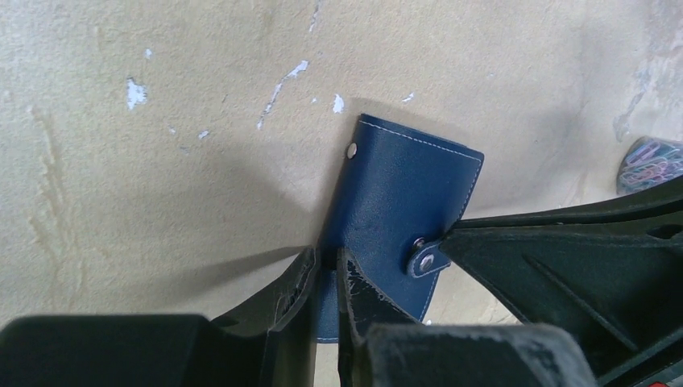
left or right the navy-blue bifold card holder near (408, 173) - right
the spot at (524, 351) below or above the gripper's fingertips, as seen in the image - below
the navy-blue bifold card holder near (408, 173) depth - 15.7 cm
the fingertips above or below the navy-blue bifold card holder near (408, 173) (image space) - below
